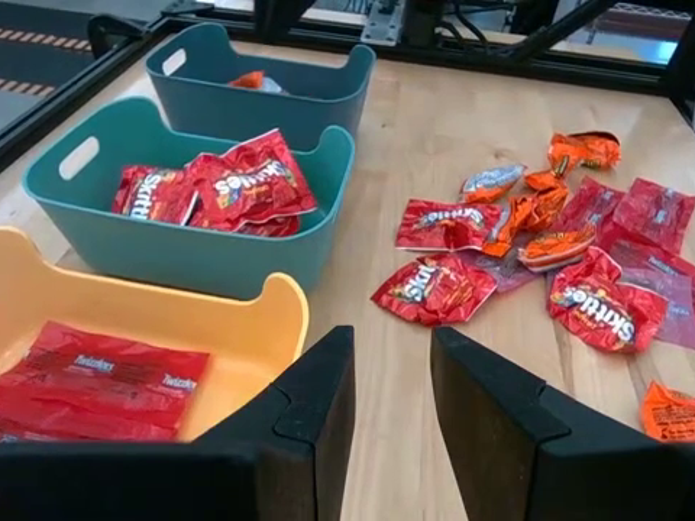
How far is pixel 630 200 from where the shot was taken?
17.45 inches

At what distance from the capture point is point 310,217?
1.192 feet

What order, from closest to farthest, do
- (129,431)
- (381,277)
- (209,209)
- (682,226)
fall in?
(129,431) → (209,209) → (381,277) → (682,226)

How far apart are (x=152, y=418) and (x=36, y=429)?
0.187 feet

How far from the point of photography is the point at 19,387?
0.881 feet

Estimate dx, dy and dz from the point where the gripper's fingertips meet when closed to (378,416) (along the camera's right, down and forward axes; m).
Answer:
(0.006, 0.074, 0.173)

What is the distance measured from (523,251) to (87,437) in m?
0.319

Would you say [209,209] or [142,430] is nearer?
[142,430]

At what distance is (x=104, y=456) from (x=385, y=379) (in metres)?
0.276

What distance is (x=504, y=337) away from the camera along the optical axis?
12.95 inches

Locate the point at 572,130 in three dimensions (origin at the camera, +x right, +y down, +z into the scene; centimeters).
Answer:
(27.1, -15.6, 55.7)

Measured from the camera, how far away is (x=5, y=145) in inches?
17.22

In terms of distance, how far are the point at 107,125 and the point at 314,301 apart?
0.213 m

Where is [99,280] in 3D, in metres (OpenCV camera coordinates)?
(-0.144, 0.012, 0.275)

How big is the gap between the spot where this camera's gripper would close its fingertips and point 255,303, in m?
0.168

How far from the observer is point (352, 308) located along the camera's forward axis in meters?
0.342

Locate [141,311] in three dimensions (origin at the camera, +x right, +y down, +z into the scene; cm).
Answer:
(-12.5, 3.1, 28.6)

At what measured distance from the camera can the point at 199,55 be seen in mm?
506

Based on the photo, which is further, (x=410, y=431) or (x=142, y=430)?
(x=410, y=431)

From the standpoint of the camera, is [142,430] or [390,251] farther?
[390,251]

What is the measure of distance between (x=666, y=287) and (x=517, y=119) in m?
0.287

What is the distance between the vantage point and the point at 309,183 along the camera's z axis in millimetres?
395

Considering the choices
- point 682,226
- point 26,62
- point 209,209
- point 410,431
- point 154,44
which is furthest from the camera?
point 26,62

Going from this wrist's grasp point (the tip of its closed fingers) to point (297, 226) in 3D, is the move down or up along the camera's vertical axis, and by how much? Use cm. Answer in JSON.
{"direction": "up", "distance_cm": 4.5}

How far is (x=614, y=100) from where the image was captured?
0.627m

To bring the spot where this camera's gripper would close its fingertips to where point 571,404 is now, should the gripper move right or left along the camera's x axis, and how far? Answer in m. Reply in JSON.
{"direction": "right", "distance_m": 0.019}

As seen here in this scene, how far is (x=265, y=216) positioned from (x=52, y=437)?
0.598ft
